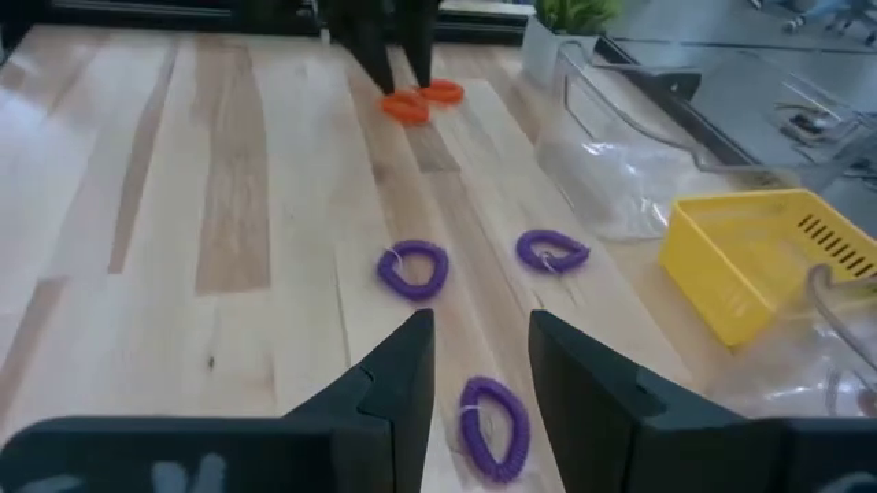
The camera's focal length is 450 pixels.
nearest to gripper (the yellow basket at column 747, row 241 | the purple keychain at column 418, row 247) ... the purple keychain
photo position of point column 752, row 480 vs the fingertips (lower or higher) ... lower
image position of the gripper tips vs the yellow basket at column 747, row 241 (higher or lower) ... lower
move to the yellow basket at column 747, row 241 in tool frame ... right by 254 mm, down by 72 mm, forward by 265 mm
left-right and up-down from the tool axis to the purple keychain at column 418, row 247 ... left by 27 mm, down by 57 mm
